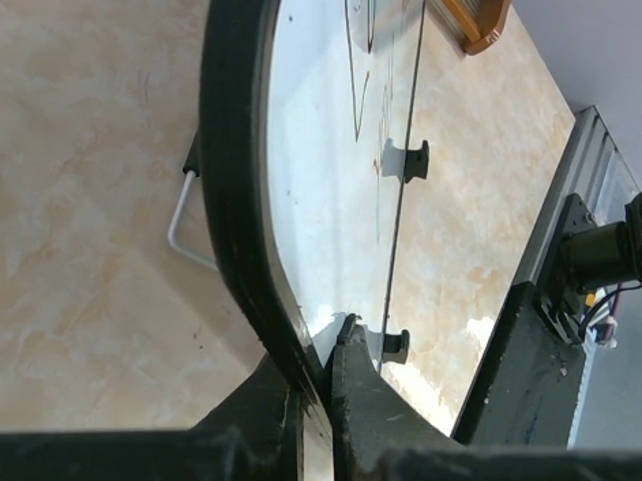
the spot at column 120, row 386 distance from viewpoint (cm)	24.0
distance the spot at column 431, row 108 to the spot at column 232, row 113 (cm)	44.2
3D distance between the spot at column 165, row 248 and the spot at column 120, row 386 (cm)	7.3
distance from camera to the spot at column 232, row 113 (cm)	6.7
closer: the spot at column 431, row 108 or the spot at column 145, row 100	spot at column 145, row 100
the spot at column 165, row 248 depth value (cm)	27.4
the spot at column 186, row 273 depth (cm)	27.8
